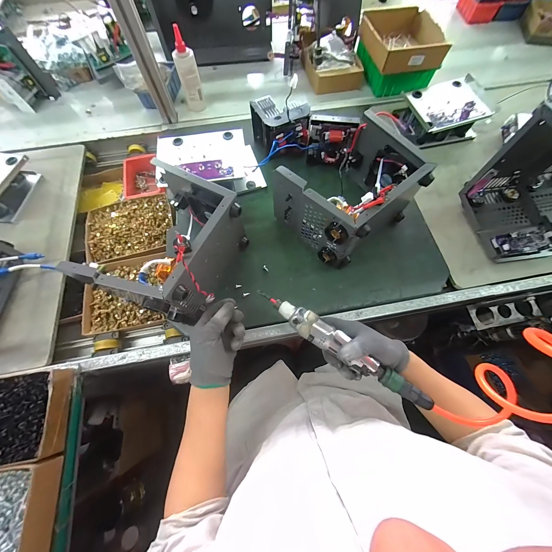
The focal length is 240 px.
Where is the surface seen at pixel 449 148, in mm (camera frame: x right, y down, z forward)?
(478, -351, 651)

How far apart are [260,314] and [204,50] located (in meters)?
0.911

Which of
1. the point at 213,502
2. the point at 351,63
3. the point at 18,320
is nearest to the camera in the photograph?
the point at 213,502

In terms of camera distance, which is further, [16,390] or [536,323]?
[536,323]

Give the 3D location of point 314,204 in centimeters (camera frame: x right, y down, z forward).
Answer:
(6.6, -12.2, 40.4)

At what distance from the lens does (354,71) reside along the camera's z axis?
2.274 feet

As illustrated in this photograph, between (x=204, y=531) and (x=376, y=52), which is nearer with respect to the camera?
(x=204, y=531)

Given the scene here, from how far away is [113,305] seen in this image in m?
0.514

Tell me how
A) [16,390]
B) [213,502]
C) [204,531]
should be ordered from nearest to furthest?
1. [204,531]
2. [213,502]
3. [16,390]

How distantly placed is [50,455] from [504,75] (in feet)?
5.190

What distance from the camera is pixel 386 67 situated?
2.054ft

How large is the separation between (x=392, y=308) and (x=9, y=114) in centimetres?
119.6

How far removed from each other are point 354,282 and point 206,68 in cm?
82.6

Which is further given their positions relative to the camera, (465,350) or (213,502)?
(465,350)

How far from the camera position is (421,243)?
533 millimetres

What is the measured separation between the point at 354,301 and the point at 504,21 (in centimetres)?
115.0

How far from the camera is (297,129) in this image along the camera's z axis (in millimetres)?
569

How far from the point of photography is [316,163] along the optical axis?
60.2 cm

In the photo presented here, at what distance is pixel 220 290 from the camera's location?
48.7 cm

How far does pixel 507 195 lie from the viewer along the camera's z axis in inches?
21.96

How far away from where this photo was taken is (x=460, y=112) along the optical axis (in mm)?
594

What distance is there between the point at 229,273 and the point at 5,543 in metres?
0.494

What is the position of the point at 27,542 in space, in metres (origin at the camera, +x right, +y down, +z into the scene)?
(-0.339, 0.362, 0.323)
